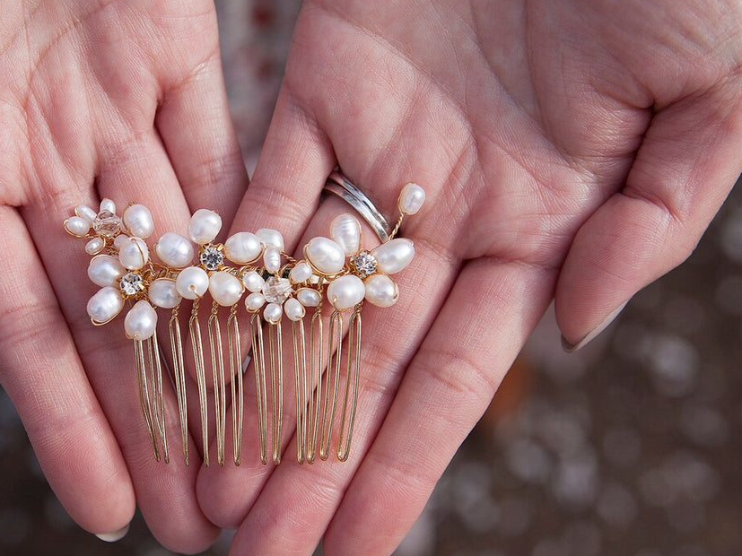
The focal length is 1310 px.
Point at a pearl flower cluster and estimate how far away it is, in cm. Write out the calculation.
Pixel: (231, 266)
Opposite edges: (88, 266), (409, 261)
Apparent span = √((409 − 88)² + (266 − 261)²) = 321 px
True span ≈ 6.3 cm
Depth = focal length × true span / apparent span = 1310 × 6.3 / 321 = 25.7 cm
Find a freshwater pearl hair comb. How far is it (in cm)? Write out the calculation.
Pixel: (269, 310)
Opposite edges: (88, 302), (361, 334)
Apparent span = √((361 − 88)² + (334 − 302)²) = 275 px
True span ≈ 5.3 cm
Depth = focal length × true span / apparent span = 1310 × 5.3 / 275 = 25.2 cm
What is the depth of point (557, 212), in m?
0.259
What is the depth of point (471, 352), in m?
0.255
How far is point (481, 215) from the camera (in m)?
0.261
